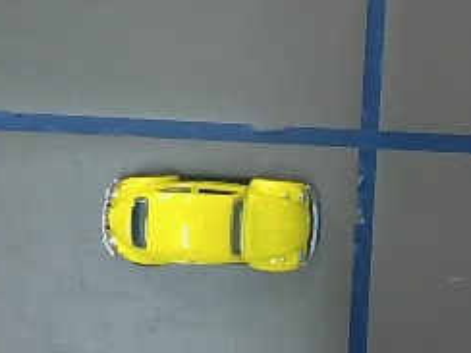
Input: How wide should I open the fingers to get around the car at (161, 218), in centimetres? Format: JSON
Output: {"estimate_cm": 4.4}
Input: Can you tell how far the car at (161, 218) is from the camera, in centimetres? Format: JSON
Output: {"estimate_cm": 46.2}
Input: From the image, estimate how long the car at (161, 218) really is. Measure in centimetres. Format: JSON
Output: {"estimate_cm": 11.6}
